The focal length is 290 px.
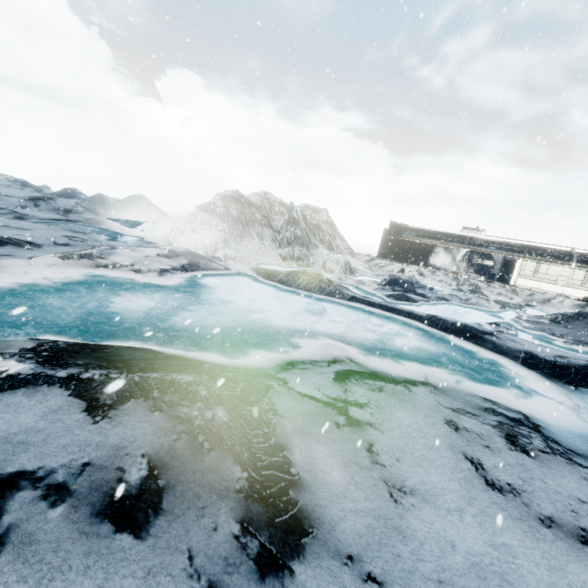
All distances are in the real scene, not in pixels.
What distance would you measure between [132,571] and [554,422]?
824cm

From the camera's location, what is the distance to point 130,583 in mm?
2168

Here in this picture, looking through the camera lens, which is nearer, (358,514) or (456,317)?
(358,514)

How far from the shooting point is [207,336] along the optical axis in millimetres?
8320

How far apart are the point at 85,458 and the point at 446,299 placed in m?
20.7

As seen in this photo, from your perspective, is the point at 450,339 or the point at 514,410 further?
the point at 450,339

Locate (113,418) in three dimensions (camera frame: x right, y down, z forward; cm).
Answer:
(-205, 141, 333)

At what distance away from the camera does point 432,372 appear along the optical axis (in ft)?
26.4

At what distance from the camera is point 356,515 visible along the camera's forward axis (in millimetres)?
3352

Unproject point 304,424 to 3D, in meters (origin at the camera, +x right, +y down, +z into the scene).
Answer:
(0.17, 2.11, 4.77)

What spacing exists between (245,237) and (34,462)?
2191cm

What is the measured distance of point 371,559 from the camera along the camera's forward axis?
113 inches

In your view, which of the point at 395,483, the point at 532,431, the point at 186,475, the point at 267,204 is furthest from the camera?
the point at 267,204

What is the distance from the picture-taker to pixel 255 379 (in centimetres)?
540

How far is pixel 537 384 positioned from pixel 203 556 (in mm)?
9989

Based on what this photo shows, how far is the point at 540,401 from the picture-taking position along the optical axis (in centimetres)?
762

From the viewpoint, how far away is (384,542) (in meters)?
3.07

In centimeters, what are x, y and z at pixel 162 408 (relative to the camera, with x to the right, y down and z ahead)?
(-162, 141, 362)

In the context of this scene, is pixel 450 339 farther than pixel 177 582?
Yes

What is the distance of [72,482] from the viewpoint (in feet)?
8.64

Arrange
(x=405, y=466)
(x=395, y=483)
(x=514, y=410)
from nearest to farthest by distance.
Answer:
(x=395, y=483) < (x=405, y=466) < (x=514, y=410)

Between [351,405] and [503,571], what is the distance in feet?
8.83

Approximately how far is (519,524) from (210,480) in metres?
3.68
